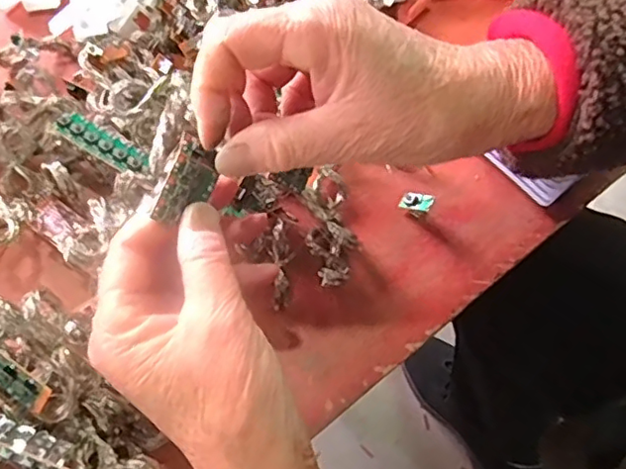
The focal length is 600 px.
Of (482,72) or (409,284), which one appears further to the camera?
(409,284)

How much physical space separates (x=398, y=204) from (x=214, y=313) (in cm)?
16.8

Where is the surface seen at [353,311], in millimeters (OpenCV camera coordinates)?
(22, 42, 330)

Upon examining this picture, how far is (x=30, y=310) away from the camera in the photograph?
250mm

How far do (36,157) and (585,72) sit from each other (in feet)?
0.955

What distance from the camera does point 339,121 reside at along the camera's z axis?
0.239 m

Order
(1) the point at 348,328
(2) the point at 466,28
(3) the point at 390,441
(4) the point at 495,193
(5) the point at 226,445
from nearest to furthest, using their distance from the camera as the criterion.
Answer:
1. (5) the point at 226,445
2. (1) the point at 348,328
3. (4) the point at 495,193
4. (2) the point at 466,28
5. (3) the point at 390,441

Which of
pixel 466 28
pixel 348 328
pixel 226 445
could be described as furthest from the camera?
pixel 466 28

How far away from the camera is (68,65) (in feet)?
1.277

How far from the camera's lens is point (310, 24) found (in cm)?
22.5

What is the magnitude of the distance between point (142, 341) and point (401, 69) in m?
0.142

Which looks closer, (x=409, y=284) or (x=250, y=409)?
(x=250, y=409)

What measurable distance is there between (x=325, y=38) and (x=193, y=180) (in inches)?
3.05

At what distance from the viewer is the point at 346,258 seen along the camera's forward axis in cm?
33.9

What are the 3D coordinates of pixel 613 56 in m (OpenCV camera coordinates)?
(0.115, -0.068, 0.239)

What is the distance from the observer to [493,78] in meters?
0.247

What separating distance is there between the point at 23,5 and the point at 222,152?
10.42 inches

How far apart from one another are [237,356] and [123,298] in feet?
0.168

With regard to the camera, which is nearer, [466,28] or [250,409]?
[250,409]

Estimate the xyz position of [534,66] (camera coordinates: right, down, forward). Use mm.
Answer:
(91, -69, 254)

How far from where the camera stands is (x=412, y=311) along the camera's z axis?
33.4 centimetres

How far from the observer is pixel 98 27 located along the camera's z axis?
37.2 centimetres

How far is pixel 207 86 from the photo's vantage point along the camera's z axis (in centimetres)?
23.4
